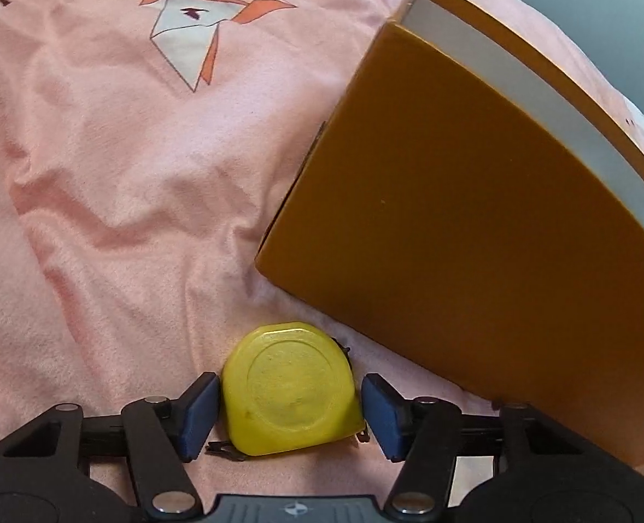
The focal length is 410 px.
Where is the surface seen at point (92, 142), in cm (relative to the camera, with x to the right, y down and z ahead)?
(-10.0, -5.4, 15.4)

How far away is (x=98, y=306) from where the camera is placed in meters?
0.13

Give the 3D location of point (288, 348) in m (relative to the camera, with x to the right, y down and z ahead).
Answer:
(-0.011, 0.030, 0.139)

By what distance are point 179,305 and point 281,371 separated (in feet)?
0.16

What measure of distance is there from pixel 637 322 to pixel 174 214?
19.5 cm

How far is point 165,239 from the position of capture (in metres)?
0.16

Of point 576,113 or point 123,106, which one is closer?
point 123,106

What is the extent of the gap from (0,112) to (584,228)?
21.4 cm

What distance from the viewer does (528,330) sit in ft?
0.47

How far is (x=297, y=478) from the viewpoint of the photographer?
14.1cm

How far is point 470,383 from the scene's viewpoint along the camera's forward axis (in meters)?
0.18

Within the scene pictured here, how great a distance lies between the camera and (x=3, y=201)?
0.11 metres

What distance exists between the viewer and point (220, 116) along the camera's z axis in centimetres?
19.7

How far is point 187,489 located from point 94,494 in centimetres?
1.7

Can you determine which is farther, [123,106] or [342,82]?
[342,82]

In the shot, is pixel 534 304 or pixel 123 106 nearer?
pixel 534 304

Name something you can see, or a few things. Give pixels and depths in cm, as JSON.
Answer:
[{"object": "wrinkled pink bedspread", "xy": [47, 167], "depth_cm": 13.7}, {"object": "yellow tape measure", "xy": [290, 388], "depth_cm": 13.4}]

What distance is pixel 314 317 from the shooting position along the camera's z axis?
0.568 feet
